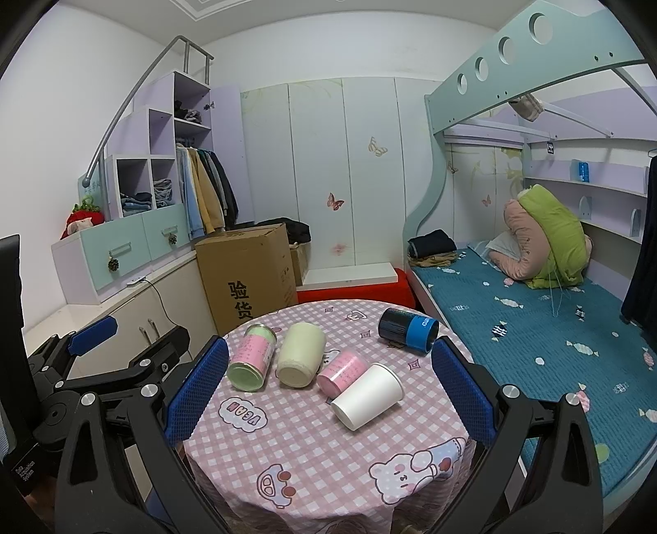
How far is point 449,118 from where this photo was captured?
1215 mm

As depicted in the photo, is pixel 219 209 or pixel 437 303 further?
pixel 219 209

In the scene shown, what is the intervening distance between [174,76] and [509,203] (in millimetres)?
2329

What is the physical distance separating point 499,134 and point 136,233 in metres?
2.473

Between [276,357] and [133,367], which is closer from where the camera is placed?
[133,367]

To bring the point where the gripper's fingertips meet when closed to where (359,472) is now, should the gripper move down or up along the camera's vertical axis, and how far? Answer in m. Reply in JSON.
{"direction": "down", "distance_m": 0.217}

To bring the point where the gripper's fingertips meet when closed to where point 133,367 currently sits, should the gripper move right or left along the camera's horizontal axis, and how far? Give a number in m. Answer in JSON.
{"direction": "left", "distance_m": 0.098}

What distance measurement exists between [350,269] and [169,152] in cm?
146.9

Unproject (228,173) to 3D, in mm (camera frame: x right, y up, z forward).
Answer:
(-739, 692, 1691)

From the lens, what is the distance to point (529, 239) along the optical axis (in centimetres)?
111.1

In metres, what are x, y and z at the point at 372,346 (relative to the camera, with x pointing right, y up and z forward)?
(0.090, -0.160, 0.495)

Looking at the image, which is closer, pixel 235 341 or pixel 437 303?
pixel 235 341

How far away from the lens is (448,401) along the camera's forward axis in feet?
1.045

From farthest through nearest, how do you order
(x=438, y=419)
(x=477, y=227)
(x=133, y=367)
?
1. (x=477, y=227)
2. (x=438, y=419)
3. (x=133, y=367)

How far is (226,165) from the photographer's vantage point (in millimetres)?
1673

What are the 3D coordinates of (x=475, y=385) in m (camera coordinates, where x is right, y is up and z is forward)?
(0.053, -0.042, 0.072)

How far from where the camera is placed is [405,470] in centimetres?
22.7

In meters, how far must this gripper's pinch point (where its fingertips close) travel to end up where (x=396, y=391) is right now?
0.237

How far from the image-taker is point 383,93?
1.522 metres

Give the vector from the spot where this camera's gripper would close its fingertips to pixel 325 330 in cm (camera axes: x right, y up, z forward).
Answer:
(-0.6, -10.8, 44.6)

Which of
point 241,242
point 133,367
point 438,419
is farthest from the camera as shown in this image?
point 241,242

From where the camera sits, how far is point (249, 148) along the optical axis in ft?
5.600

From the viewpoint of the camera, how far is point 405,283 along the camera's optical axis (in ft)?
5.359

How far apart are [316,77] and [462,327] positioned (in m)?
1.883

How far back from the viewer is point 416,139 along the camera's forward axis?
5.305 feet

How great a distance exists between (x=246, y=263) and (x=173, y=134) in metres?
0.923

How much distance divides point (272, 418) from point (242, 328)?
0.325m
